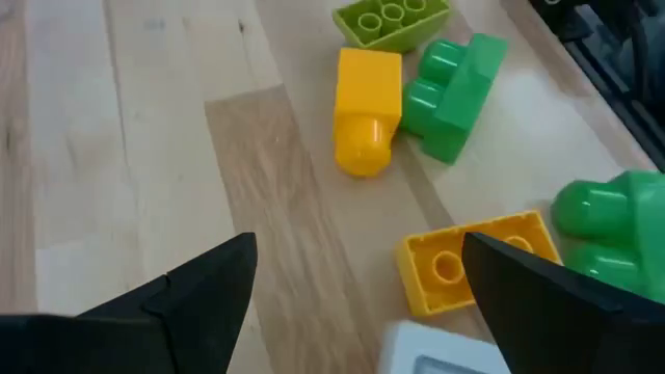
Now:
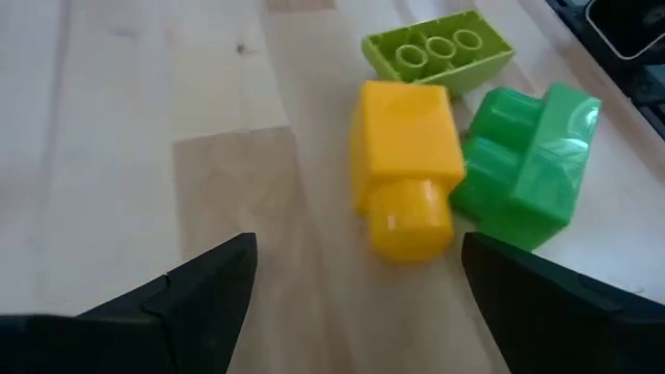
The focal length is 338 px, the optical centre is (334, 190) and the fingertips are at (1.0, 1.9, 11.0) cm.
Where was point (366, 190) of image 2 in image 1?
[335, 127]
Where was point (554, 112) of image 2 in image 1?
[471, 55]
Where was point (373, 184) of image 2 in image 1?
[338, 122]
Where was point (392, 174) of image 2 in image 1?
[350, 114]
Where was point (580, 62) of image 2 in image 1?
[518, 8]
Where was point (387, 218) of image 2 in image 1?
[348, 145]
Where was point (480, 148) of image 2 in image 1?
[419, 85]
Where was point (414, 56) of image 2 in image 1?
[371, 22]
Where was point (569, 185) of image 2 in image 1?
[475, 105]
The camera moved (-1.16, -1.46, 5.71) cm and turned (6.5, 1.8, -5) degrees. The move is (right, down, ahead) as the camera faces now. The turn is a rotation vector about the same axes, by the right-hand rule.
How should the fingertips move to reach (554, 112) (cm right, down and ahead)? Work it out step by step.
Same point in image 1: (471, 55)
Lens distortion: small
Without the rotation = (471, 55) rotated by (-6.5, -1.8, 5) degrees = (463, 110)
Disparity in x = 463 - 554 = -91 px
Pixels from centre = 463 - 334 = 129 px
Depth = (focal length * move right - pixels from centre * move ahead) / disparity = (338 * (-1.16) - 129 * 5.71) / (-91) = (-392.08 - 736.59) / (-91) = -1128.67 / (-91) = 12.4 cm
Right of the camera = (x - centre x) * depth / focal length = (554 - 334) * 12.4 / 338 = 8.1 cm
Down from the camera = (y - centre y) * depth / focal length = (112 - 190) * 12.4 / 338 = -2.9 cm
Offset = (right, down, depth) - fingertips = (8.1, -2.9, 12.4) - (1.0, 1.9, 11.0) = (7.1, -4.8, 1.4) cm
Between the fingers? no
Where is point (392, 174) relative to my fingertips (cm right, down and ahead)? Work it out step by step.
Same point in image 1: (350, 114)
Lens distortion: small
Without the rotation = (350, 114) rotated by (-6.5, -1.8, 5) degrees = (344, 155)
Disparity in x = 344 - 392 = -48 px
Pixels from centre = 344 - 334 = 10 px
Depth = (focal length * move right - pixels from centre * move ahead) / disparity = (338 * (-1.16) - 10 * 5.71) / (-48) = (-392.08 - 57.1) / (-48) = -449.18 / (-48) = 9.4 cm
Right of the camera = (x - centre x) * depth / focal length = (392 - 334) * 9.4 / 338 = 1.6 cm
Down from the camera = (y - centre y) * depth / focal length = (174 - 190) * 9.4 / 338 = -0.4 cm
Offset = (right, down, depth) - fingertips = (1.6, -0.4, 9.4) - (1.0, 1.9, 11.0) = (0.6, -2.3, -1.6) cm
Between the fingers? no
